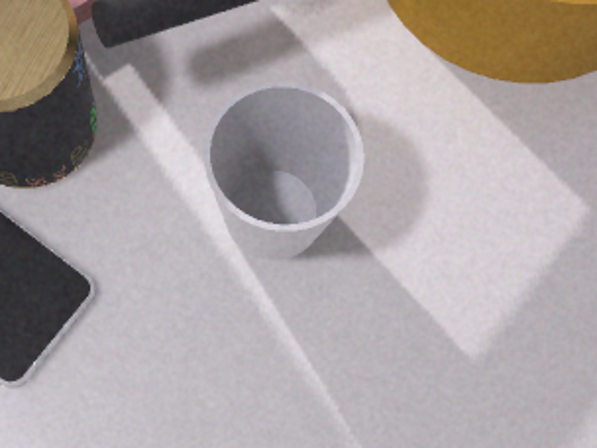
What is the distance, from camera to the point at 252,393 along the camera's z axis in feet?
1.868

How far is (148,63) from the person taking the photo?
619mm

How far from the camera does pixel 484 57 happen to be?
0.612 meters

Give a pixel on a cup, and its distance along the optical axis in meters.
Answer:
[281,166], 0.596 meters

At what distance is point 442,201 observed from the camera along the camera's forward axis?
608 millimetres

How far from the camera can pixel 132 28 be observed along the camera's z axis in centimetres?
49.4
